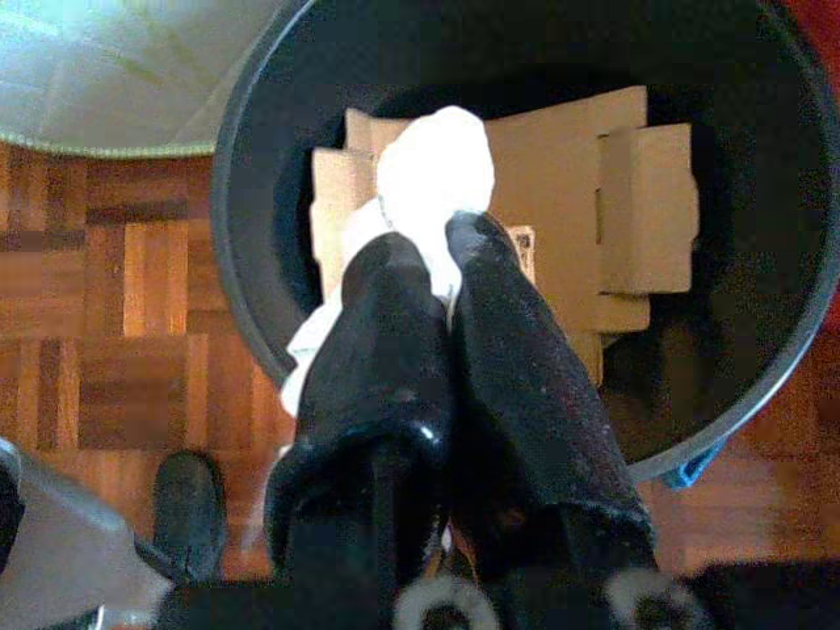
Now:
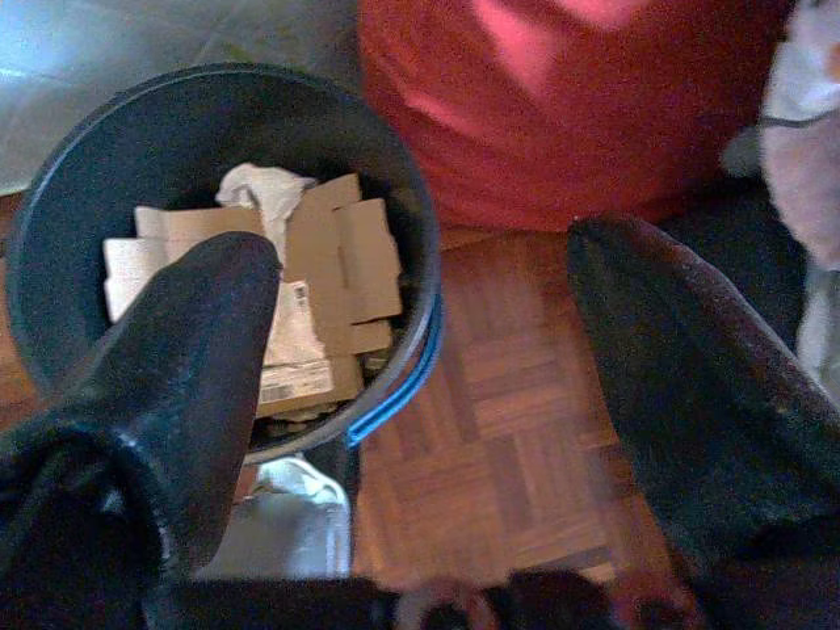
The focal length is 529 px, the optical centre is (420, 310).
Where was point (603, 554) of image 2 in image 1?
out of view
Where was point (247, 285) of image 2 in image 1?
on the gripper
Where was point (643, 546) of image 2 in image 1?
out of view
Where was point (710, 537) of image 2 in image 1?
on the gripper
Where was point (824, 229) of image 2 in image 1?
out of view
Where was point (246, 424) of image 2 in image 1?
on the gripper
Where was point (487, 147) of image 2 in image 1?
out of view
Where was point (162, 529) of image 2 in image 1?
on the gripper
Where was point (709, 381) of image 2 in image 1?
on the gripper
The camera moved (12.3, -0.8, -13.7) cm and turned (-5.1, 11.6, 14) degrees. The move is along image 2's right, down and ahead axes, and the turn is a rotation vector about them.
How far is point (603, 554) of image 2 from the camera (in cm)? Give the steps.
Same point in image 1: out of view, so can't triangulate
Depth by eye ≈ 70.4 cm
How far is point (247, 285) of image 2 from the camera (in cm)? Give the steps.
Same point in image 1: it moves with the camera, so can't triangulate
Depth by eye ≈ 7.9 cm
